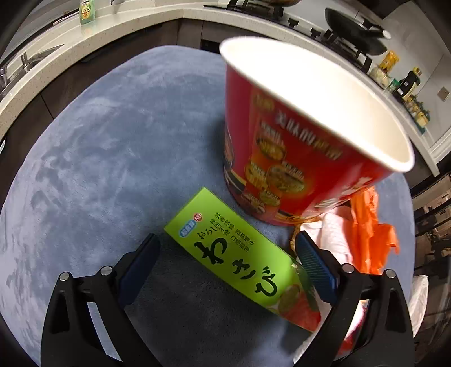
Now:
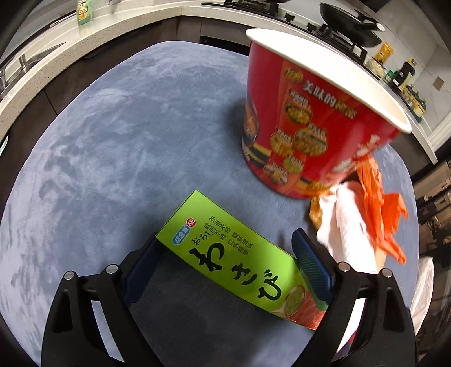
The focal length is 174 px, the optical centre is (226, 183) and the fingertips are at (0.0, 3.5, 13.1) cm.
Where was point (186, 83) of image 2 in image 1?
[175, 93]
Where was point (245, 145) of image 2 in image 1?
[225, 168]
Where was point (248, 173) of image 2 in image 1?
[227, 196]
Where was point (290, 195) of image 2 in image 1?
[270, 222]
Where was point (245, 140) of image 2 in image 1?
[225, 163]
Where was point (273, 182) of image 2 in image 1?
[252, 210]
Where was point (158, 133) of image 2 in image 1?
[140, 150]
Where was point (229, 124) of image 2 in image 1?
[213, 142]
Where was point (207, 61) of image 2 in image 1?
[200, 69]
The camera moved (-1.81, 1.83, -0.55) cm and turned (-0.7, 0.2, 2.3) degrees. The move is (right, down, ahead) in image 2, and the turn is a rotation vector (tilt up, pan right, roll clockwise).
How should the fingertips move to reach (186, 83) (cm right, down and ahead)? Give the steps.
Match in image 1: (175, 93)
Lens distortion: too large to triangulate
Depth ≈ 19.8 cm
Right of the camera ≈ -5.2 cm
Down from the camera ≈ -13.2 cm
From the fingertips = (right, down, depth) - fingertips = (-5.2, -13.2, 19.8) - (0.0, 3.5, 13.1) = (-5.2, -16.7, 6.7) cm
Between the fingers? no
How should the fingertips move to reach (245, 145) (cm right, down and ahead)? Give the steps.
Match in image 1: (225, 168)
Lens distortion: small
Corrected for the turn = (225, 168) rotated by (0.7, -0.2, -2.3) degrees = (224, 166)
Shift in x = 224 - 245 = -21 px
Pixels from centre = 224 - 226 = -2 px
Depth = (focal length * move right - pixels from centre * move ahead) / shift = (174 * (-1.81) - (-2) * (-0.55)) / (-21) = (-314.94 - 1.1) / (-21) = -316.04 / (-21) = 15.0 cm
Right of the camera = (x - centre x) * depth / focal length = (245 - 226) * 15.0 / 174 = 1.6 cm
Down from the camera = (y - centre y) * depth / focal length = (145 - 183) * 15.0 / 174 = -3.3 cm
From the fingertips = (right, down, depth) - fingertips = (1.6, -3.3, 15.0) - (0.0, 3.5, 13.1) = (1.6, -6.8, 1.9) cm
Between the fingers? no
